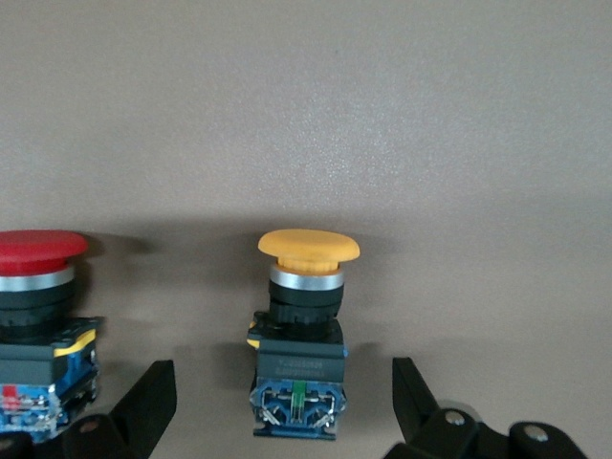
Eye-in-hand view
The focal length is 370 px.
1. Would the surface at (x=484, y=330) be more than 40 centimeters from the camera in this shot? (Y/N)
N
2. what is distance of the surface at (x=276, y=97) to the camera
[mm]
About 157 millimeters.
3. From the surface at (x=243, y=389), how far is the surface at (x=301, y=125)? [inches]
The distance is about 4.8 inches.
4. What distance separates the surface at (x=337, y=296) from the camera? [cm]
Around 14.6 centimeters.
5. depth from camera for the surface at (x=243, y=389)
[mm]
Looks like 170 millimeters.
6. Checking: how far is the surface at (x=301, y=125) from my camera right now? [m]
0.159 meters from the camera.
